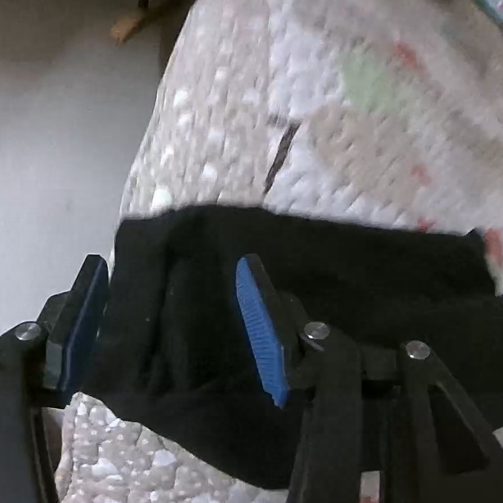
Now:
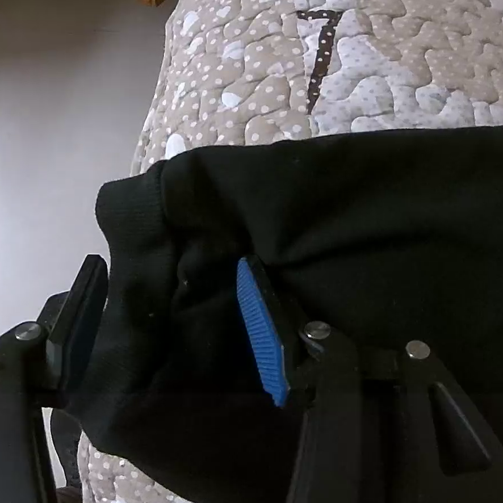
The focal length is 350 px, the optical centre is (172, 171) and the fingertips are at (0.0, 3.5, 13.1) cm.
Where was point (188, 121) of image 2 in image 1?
[175, 178]
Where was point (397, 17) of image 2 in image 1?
[336, 135]
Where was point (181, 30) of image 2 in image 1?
[172, 101]
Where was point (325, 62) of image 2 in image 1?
[281, 159]
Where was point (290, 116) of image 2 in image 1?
[252, 194]
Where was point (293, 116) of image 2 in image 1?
[254, 194]
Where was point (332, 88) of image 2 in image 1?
[283, 180]
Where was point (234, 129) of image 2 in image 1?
[211, 194]
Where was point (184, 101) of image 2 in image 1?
[172, 163]
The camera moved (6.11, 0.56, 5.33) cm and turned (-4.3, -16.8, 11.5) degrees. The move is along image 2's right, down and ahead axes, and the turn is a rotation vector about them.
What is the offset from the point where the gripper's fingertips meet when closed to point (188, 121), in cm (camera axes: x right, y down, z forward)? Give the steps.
In image 1: (175, 178)
Lens distortion: small
Without the rotation = (175, 178) rotated by (4.3, 16.8, -11.5) degrees = (279, 140)
Shift in x = 279 − 188 = 91 px
Pixels from centre = 279 − 172 = 107 px
Depth = (focal length × move right − pixels from centre × move ahead) / shift = (350 × 6.11 − 107 × 5.33) / 91 = (2138.5 − 570.31) / 91 = 1568.19 / 91 = 17.2 cm
Right of the camera = (x − centre x) × depth / focal length = (188 − 172) × 17.2 / 350 = 0.8 cm
Down from the camera = (y − centre y) × depth / focal length = (121 − 171) × 17.2 / 350 = -2.5 cm
Offset = (right, down, depth) − fingertips = (0.8, -2.5, 17.2) − (0.0, 3.5, 13.1) = (0.8, -6.0, 4.1) cm
Between the fingers? no
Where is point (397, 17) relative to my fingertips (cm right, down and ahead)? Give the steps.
In image 1: (336, 135)
Lens distortion: too large to triangulate
Estimated depth ≈ 14.2 cm
Right of the camera ≈ 11.8 cm
Down from the camera ≈ -8.1 cm
Offset = (right, down, depth) − fingertips = (11.8, -8.1, 14.2) − (0.0, 3.5, 13.1) = (11.8, -11.6, 1.1) cm
Between the fingers? no
